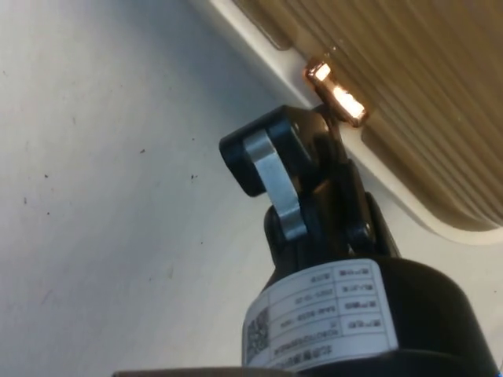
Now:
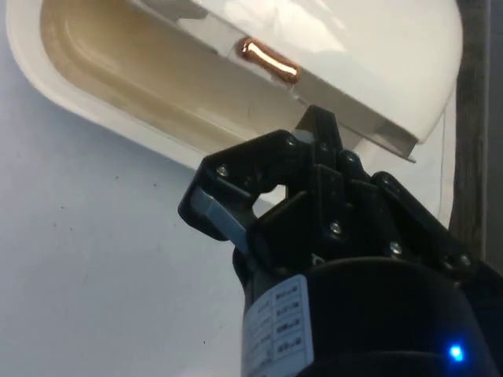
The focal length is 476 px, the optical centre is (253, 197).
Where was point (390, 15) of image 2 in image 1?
out of view
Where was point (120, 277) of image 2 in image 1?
[104, 302]
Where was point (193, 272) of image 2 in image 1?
[212, 317]
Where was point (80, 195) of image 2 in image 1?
[87, 157]
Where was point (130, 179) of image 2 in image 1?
[167, 153]
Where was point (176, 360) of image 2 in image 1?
out of view
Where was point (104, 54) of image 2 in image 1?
out of view
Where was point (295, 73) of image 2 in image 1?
moved
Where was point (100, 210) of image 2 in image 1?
[109, 190]
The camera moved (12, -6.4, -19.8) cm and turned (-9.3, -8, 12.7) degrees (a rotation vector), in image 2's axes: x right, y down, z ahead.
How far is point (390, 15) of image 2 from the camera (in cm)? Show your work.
In image 1: out of view, so can't triangulate
Estimated depth ≈ 32.1 cm
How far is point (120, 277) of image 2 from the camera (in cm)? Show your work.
In image 1: (104, 302)
Lens distortion: small
With the camera's turn undone = (104, 302) rotated by (9.3, 8, -12.7) degrees = (194, 243)
Shift in x = 194 - 120 = 74 px
Pixels from centre = 194 - 253 = -59 px
Depth = (focal length * move right - pixels from centre * move ahead) / shift = (476 * 12 - (-59) * (-19.8)) / 74 = (5712 - 1168.2) / 74 = 4543.8 / 74 = 61.4 cm
